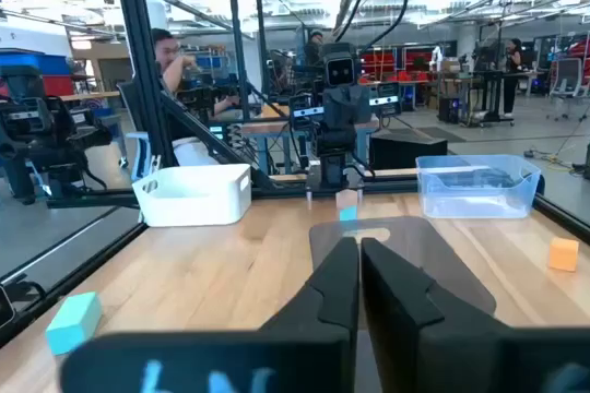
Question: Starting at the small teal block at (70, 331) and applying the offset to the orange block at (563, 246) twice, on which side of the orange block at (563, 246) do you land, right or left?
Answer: right

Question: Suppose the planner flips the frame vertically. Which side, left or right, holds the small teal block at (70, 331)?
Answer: left

